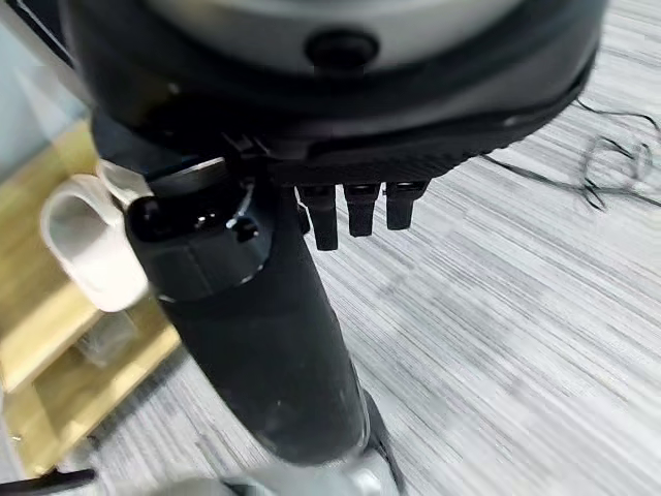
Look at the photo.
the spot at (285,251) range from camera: 7.9 centimeters
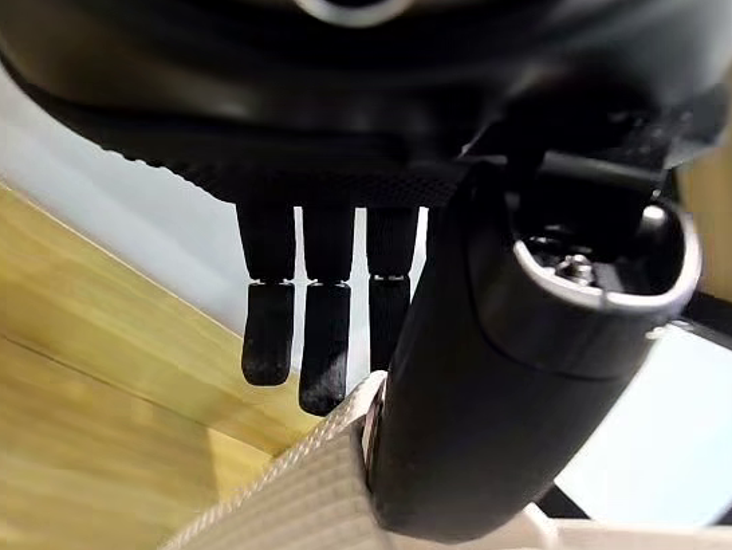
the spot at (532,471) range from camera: 6.5 centimeters
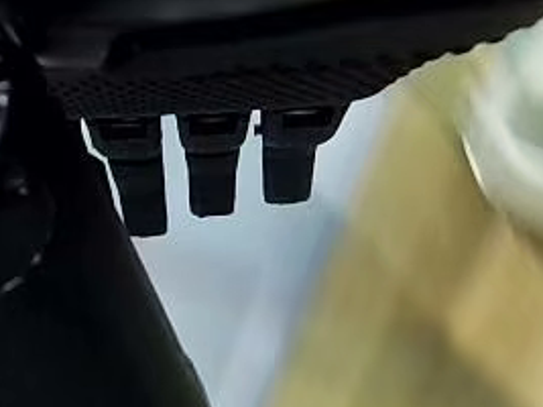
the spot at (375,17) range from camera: 6.1 centimeters
